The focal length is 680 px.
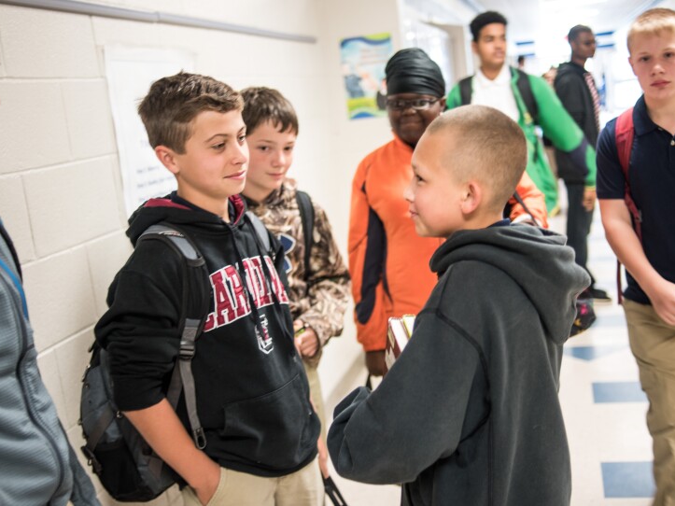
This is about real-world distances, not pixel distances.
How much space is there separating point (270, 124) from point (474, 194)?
0.90 metres

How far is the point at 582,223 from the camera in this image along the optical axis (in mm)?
4628

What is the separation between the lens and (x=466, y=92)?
139 inches

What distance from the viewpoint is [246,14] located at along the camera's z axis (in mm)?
2940

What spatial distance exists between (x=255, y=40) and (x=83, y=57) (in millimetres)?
1260

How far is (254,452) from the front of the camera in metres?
1.55

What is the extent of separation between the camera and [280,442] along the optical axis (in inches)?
62.1

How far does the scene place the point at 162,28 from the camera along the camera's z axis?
2.28 m

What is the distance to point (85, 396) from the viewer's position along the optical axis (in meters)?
1.49

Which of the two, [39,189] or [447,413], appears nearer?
[447,413]

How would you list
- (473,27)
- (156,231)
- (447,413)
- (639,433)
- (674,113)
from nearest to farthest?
(447,413) < (156,231) < (674,113) < (639,433) < (473,27)

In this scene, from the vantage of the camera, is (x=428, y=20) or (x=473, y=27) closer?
(x=473, y=27)

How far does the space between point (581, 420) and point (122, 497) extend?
2.37 m

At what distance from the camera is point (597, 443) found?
2.98 metres

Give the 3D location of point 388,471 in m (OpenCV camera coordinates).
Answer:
(0.08, 0.36, 1.13)

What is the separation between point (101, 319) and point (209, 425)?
338 millimetres

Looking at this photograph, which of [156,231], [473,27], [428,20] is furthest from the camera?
[428,20]

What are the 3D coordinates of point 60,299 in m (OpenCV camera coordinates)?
(-0.69, 0.11, 1.71)

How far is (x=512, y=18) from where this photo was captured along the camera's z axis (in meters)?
19.1

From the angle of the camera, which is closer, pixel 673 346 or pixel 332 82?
pixel 673 346

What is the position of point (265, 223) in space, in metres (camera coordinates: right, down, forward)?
(-0.21, -0.09, 2.02)

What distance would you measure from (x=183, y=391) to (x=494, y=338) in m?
0.72

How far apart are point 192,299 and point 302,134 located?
2143mm
